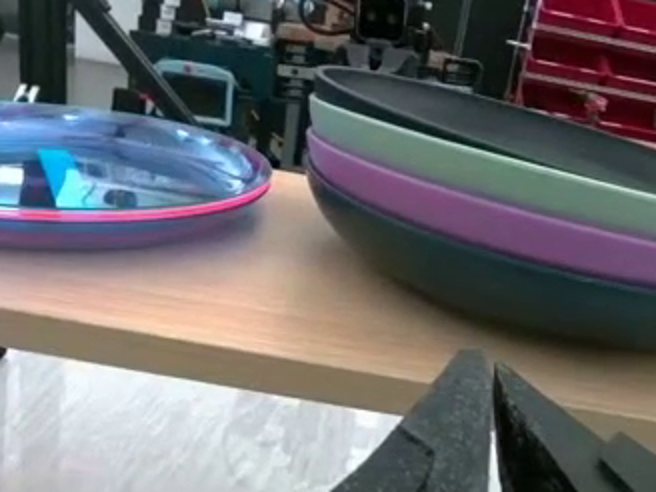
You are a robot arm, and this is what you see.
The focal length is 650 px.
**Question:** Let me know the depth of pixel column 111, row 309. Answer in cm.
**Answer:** 17.8 cm

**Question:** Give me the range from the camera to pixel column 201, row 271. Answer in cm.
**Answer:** 20.7 cm

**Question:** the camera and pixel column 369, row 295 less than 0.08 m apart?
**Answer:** no

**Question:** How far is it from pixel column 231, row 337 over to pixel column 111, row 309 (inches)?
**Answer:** 1.3 in

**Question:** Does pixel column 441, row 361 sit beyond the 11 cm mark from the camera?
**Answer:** yes

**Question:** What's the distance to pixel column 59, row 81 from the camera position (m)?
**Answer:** 0.729 m

